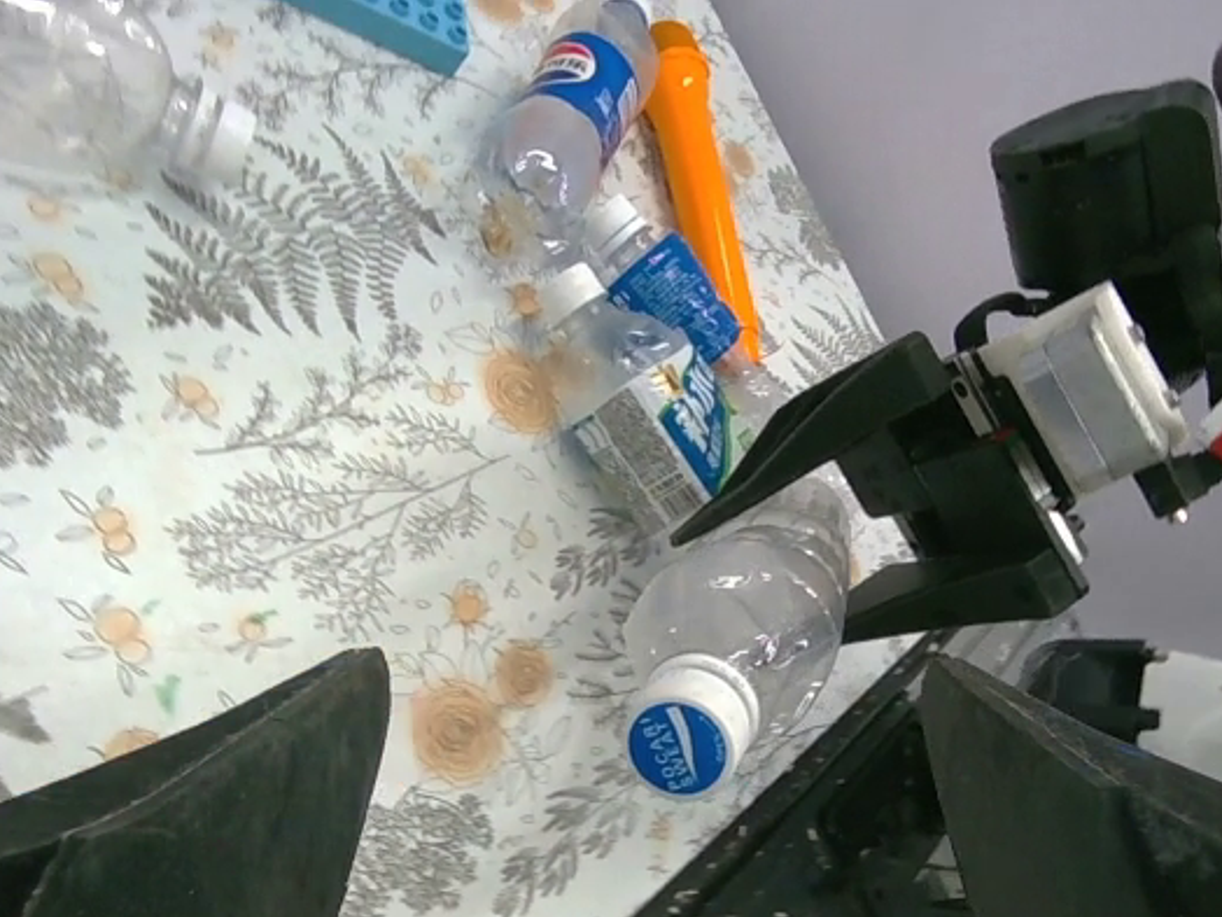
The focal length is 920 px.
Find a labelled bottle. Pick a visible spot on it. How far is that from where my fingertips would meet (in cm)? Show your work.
Where the fingertips would meet: pixel (656, 677), depth ≈ 14.9 cm
Labelled bottle: pixel (644, 407), depth ≈ 41.9 cm
Forward = object depth − fingertip depth = 41.9 − 14.9 = 27.0 cm
Right of the fingertips ≈ -0.8 cm
Down from the fingertips ≈ -9.1 cm
Total distance = √(forward² + right² + down²) = √(27.0² + (-0.8)² + (-9.1)²) = 28.5 cm
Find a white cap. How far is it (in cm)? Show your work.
Pixel: (572, 288)
Opposite edges: (541, 308), (594, 275)
Size in the image = √((594 − 541)² + (308 − 275)²) = 62 px
Real size ≈ 3.0 cm
Distance = focal length × real size ÷ size in the image = 920 × 3.0 ÷ 62 = 44.5 cm
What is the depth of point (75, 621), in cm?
29.1
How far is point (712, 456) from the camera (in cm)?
42.8
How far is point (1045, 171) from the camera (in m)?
0.308
